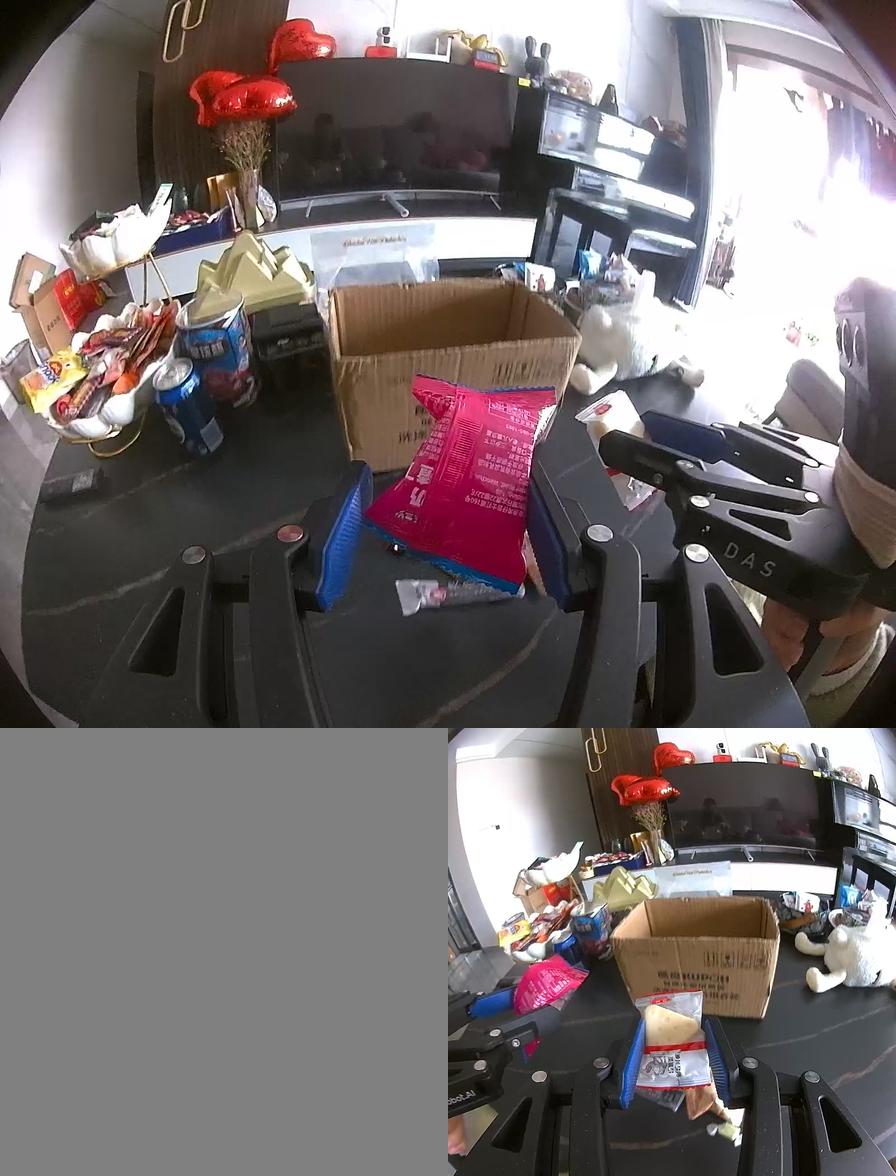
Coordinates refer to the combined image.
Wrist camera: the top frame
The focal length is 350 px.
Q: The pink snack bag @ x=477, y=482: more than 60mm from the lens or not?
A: Yes.
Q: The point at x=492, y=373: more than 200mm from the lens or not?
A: Yes.
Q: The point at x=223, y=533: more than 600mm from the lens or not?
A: No.
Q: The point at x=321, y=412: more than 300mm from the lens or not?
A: Yes.
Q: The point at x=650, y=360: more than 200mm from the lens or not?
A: Yes.
